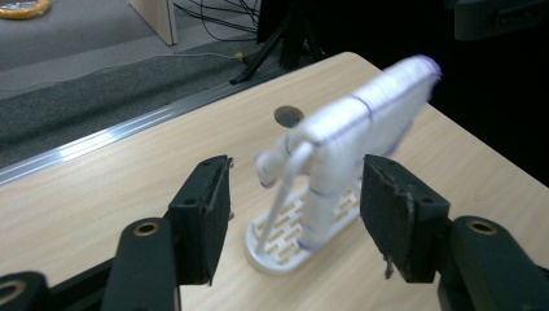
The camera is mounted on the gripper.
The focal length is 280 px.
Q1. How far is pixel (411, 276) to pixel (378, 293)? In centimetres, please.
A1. 26.3 centimetres

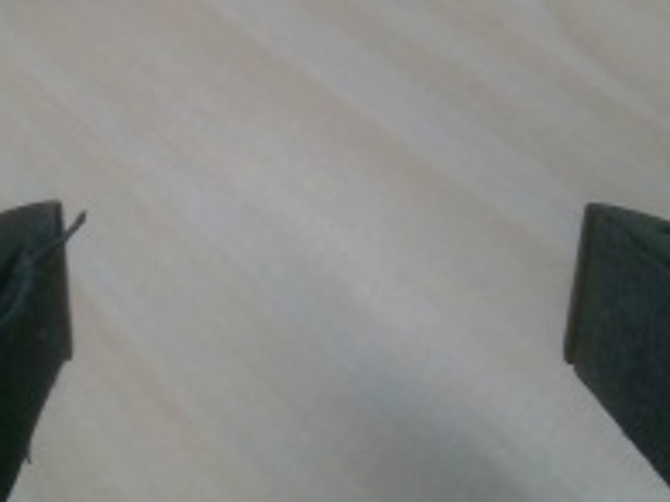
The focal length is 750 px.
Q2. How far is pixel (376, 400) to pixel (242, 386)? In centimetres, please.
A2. 2.8 centimetres

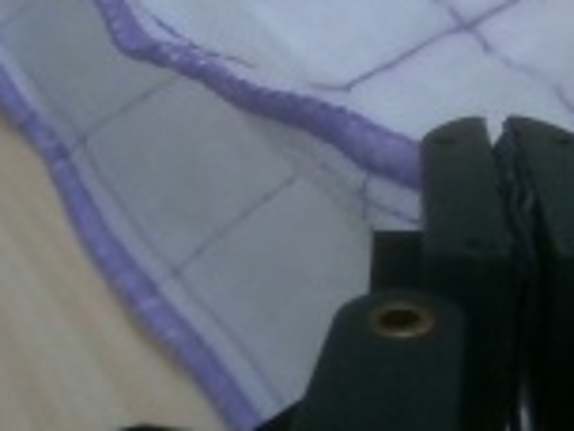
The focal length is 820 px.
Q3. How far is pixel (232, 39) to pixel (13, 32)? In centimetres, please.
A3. 6.2 centimetres

